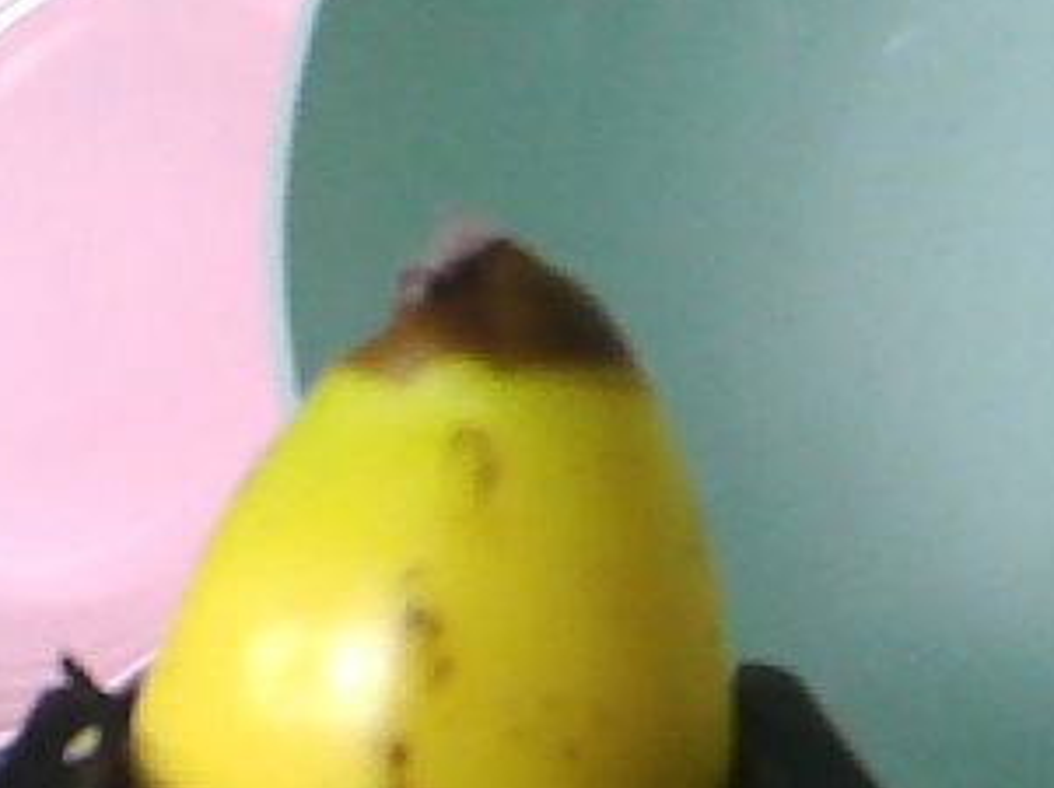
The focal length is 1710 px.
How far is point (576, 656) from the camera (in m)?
0.09
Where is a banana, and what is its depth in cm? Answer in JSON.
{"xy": [432, 719], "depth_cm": 8.5}
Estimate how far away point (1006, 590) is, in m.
0.23
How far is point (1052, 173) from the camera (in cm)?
24.6
